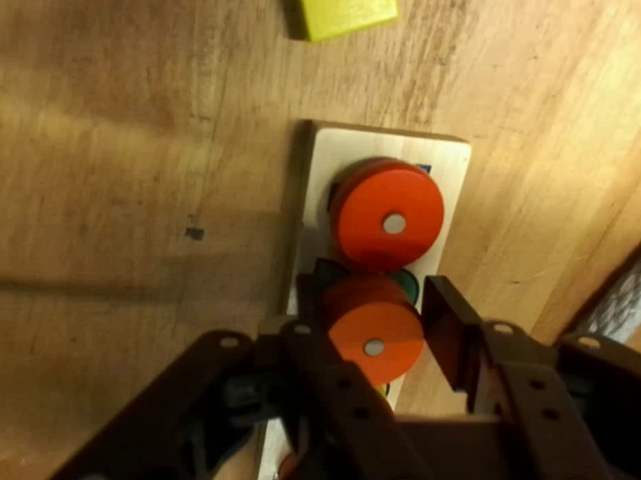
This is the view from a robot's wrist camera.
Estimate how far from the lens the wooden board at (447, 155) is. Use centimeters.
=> Depth: 16.3 centimeters.
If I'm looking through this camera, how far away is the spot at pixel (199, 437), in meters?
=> 0.097 meters from the camera.
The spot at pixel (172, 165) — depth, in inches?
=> Maybe 6.3 inches.
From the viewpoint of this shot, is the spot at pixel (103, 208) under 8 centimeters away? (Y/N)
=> N
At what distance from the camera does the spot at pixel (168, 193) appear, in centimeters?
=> Its depth is about 16.2 centimeters.
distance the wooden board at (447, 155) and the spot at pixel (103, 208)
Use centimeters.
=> It comes to 11.4 centimeters.
